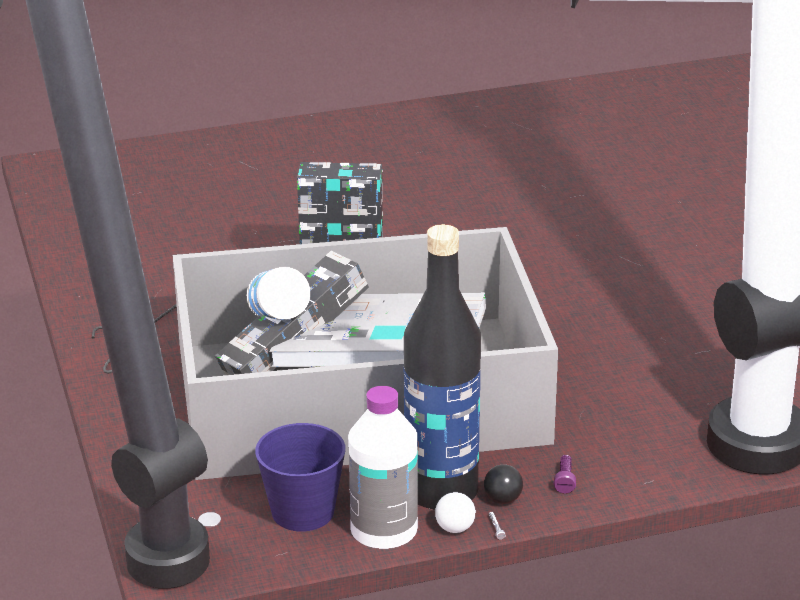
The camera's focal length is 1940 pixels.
**Distance between the ball at pixel x=455, y=512 and the cup at pixel x=301, y=473 please
[feet] Number only.**
0.6

**Tell me if the point at x=13, y=257 is nearer to the camera than 20 feet. (yes/no)**
Yes.

**If I'm looking through this camera, how far away is the bolt at pixel x=565, y=476 in feet? Number only.**
6.5

**Give me the depth of the ball at pixel x=455, y=512. [feet] Number only.**
6.2

**please estimate depth for the point at x=403, y=511
[feet] Number only.**
6.2

